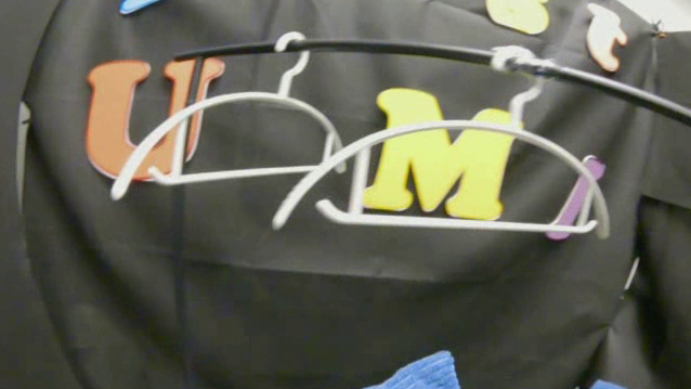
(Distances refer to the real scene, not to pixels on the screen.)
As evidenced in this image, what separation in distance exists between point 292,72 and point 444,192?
0.470 metres

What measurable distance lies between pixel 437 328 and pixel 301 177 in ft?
1.696

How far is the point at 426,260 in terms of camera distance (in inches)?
28.97

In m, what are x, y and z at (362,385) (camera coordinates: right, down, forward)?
(0.037, 0.559, 0.771)

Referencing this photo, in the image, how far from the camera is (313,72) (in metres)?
0.650

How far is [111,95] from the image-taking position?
580 millimetres

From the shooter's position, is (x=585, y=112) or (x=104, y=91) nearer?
(x=104, y=91)

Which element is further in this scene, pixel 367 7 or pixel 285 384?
pixel 285 384

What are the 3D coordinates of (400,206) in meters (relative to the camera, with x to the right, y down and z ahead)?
(0.115, 0.027, 0.723)

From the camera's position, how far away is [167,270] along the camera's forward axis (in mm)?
686

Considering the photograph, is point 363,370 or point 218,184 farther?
point 363,370

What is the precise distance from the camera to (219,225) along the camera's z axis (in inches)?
26.45

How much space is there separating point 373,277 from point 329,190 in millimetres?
238

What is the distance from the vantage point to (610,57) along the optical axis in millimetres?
700

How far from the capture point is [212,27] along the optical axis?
0.604 m

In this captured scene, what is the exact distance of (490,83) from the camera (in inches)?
27.84

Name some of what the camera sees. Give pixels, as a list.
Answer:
- dark curved rail (661, 104)

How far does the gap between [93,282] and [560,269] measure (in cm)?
119.3
